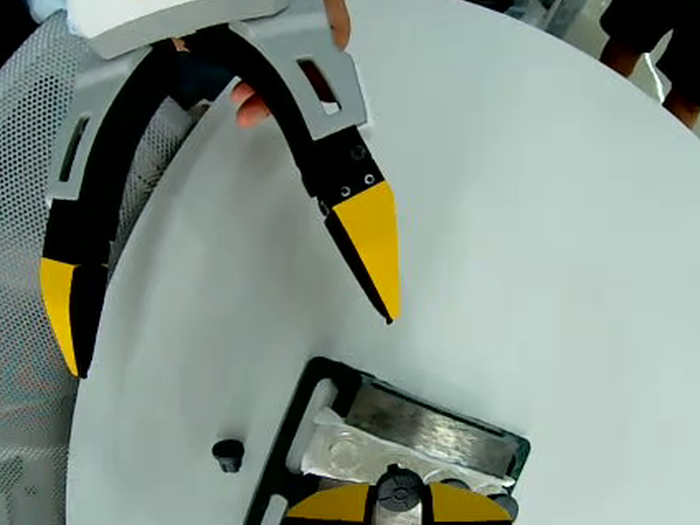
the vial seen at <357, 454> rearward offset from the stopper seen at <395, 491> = 0.024 metres.
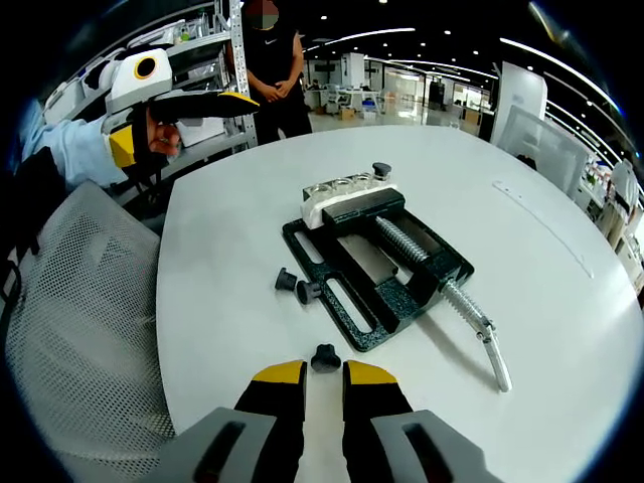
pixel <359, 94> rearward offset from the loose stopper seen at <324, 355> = 3.392 metres.
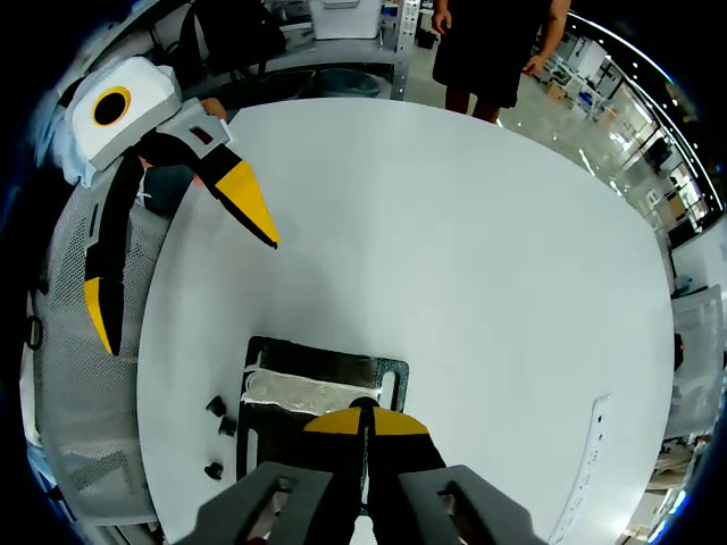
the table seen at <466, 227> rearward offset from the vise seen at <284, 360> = 0.084 metres.
